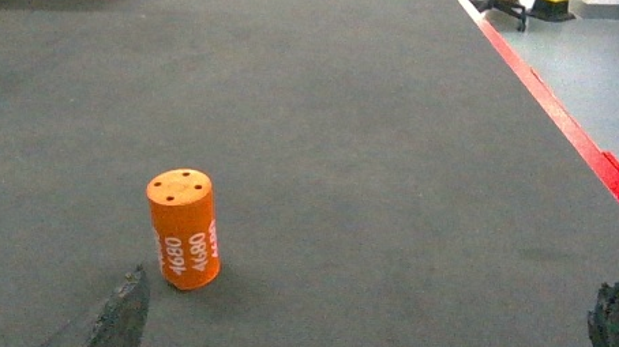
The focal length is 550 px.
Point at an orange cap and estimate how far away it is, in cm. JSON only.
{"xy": [186, 227], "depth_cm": 38.0}
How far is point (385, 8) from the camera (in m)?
1.146
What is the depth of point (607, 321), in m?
0.096
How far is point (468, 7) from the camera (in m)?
1.177
